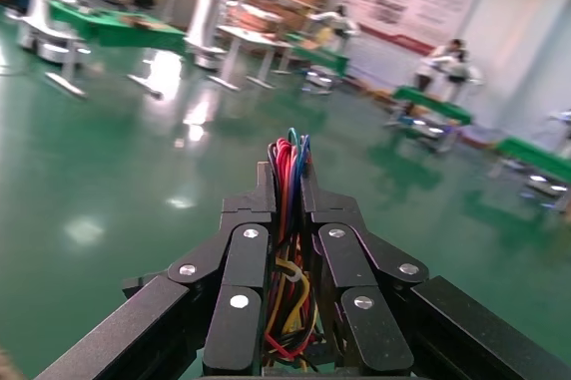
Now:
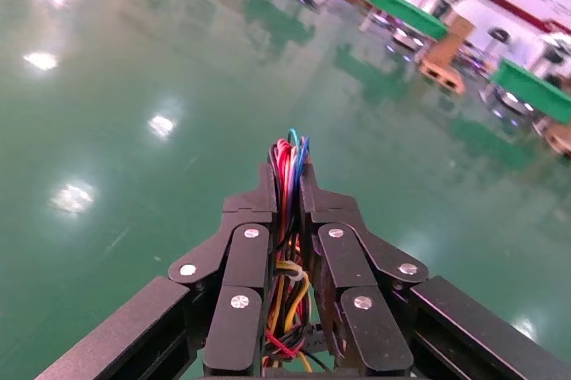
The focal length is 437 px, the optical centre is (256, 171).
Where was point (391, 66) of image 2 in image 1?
[528, 213]
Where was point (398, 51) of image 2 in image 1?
[535, 198]
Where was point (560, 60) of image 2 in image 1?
out of view
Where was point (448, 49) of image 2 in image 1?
out of view
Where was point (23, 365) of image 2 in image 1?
out of view
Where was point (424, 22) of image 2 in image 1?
[563, 169]
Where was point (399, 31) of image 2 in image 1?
[535, 178]
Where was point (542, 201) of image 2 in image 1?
out of view
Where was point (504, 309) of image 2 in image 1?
out of view
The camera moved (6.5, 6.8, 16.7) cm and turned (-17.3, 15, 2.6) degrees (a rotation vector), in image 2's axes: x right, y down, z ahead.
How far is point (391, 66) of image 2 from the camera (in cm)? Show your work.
Same point in image 1: (528, 213)
Lens distortion: small
With the camera's turn undone = (528, 213) rotated by (17.3, -15, -2.6) degrees = (390, 73)
Disparity in y = 73 - 66 = 7 px, too small to triangulate
Depth ≈ 503.6 cm
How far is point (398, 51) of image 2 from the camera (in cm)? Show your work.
Same point in image 1: (535, 198)
Lens distortion: small
With the camera's turn undone = (535, 198) rotated by (17.3, -15, -2.6) degrees = (397, 59)
Disparity in y = 59 - 51 = 8 px, too small to triangulate
Depth ≈ 575.4 cm
